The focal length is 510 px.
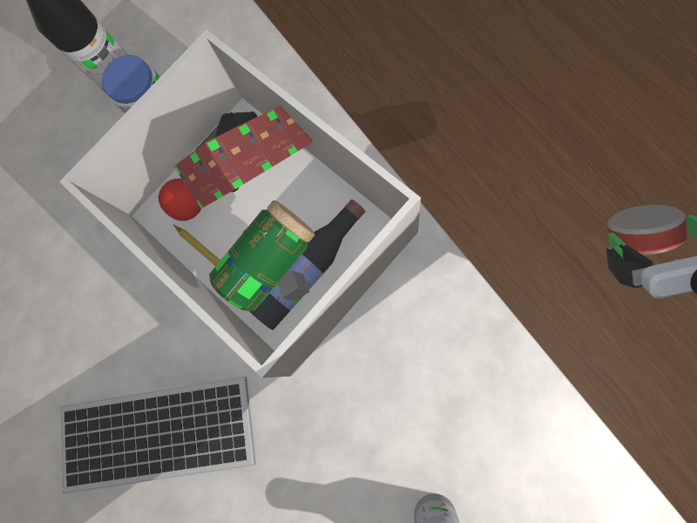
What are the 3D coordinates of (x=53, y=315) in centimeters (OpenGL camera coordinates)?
(-49.3, -9.0, -85.8)

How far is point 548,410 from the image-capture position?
744 mm

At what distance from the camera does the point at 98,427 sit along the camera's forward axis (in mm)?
796

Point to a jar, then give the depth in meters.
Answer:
(260, 257), 0.631 meters

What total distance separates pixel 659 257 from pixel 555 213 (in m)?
0.292

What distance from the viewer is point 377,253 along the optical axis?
675 millimetres

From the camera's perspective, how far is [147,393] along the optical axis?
799mm

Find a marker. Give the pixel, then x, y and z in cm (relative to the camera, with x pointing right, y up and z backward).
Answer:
(198, 245), at (-24.6, 2.6, -83.9)

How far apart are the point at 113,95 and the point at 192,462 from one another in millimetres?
567

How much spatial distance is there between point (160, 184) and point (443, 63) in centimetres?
103.0

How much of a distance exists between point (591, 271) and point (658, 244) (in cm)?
83.0

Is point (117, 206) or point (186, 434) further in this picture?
point (117, 206)

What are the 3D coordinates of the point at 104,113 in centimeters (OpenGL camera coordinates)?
(-44.0, 26.7, -92.7)

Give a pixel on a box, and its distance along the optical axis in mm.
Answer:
(240, 155), 685 mm

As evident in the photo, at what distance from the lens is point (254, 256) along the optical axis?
2.070ft

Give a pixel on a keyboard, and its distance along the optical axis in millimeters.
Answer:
(157, 435), 784 millimeters

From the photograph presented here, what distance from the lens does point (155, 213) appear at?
0.873m

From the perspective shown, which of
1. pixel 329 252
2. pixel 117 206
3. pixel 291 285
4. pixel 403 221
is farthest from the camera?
pixel 117 206

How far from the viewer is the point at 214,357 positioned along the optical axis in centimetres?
81.3

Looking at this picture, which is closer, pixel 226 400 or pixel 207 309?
pixel 207 309

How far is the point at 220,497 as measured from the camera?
0.769 meters
